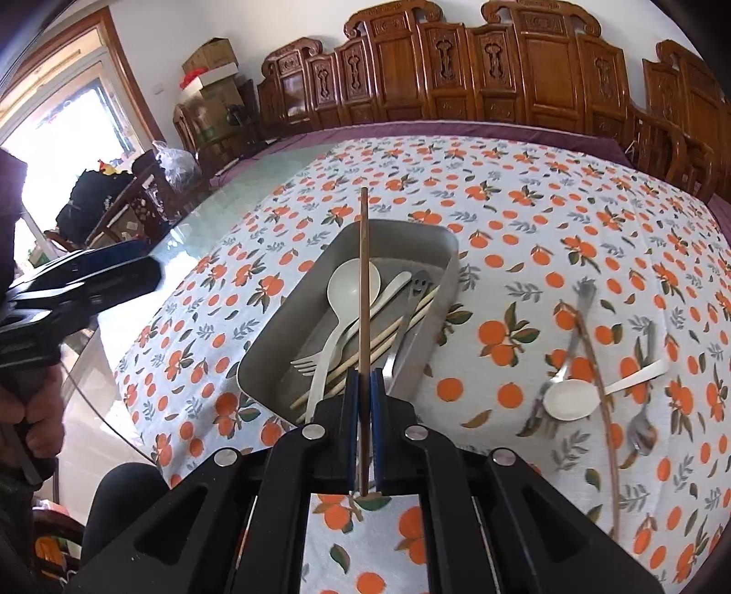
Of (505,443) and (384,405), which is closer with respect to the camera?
(384,405)

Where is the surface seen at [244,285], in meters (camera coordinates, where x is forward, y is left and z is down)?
(0.370, 0.168, -0.032)

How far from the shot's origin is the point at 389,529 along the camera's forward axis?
0.490ft

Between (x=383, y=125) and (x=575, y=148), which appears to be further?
(x=383, y=125)

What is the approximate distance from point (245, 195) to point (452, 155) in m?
0.507

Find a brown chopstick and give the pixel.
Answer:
[364,283]

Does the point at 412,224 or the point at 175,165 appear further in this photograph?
the point at 175,165

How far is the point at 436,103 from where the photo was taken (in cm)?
100.0

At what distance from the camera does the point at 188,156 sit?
1.403 metres

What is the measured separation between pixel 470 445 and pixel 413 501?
5.7cm

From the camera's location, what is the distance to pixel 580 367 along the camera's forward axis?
0.180 metres

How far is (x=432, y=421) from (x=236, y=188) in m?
0.802

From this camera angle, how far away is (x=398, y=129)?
3.365 feet

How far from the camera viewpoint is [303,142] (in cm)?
129.8

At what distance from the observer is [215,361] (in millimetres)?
293

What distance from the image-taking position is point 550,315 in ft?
0.718

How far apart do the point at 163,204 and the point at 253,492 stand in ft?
5.620

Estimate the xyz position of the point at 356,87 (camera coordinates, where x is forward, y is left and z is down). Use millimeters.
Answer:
(1135, 39, -1156)
